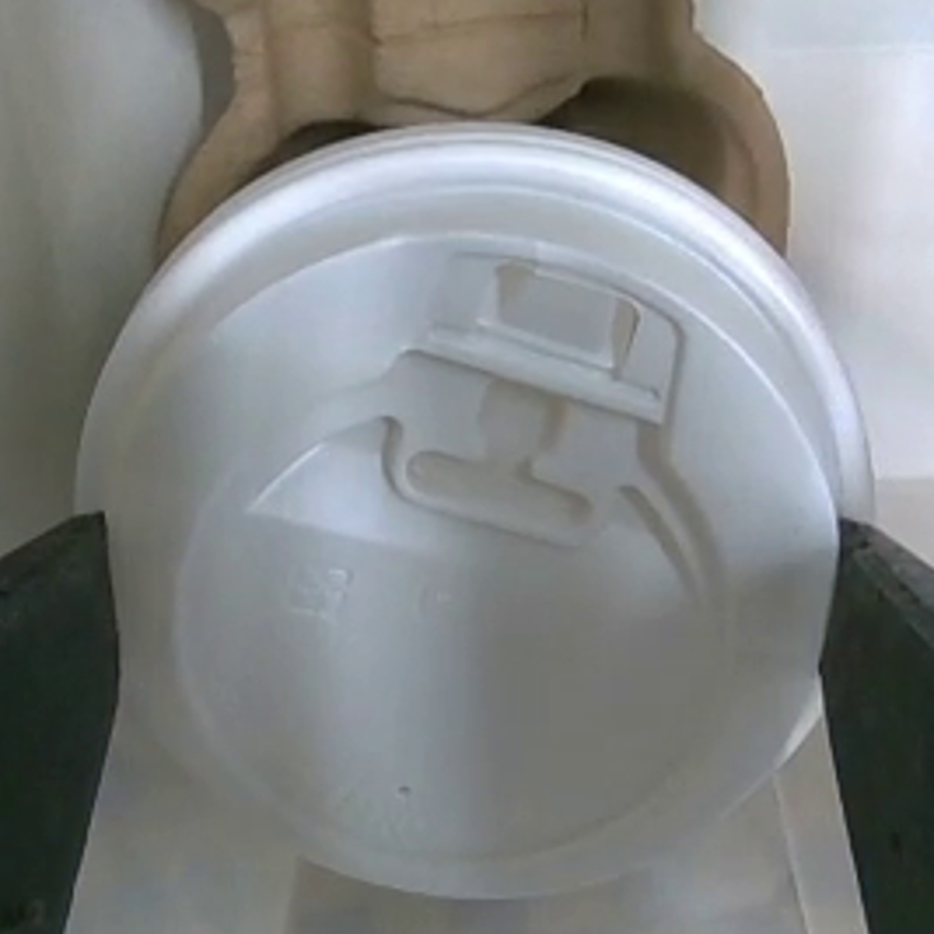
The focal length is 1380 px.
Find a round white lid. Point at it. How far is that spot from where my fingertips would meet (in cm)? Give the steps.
Where the fingertips would meet: at (470, 559), depth ≈ 14.9 cm
Round white lid: at (473, 446), depth ≈ 13.4 cm
Ahead = object depth - fingertip depth = 13.4 - 14.9 = -1.5 cm
Right of the fingertips ≈ 0.1 cm
Down from the fingertips ≈ -1.3 cm
Straight-line distance = √(ahead² + right² + down²) = √((-1.5)² + 0.1² + (-1.3)²) = 2.0 cm
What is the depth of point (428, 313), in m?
0.128
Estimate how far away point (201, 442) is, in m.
0.133
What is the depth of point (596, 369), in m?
0.129
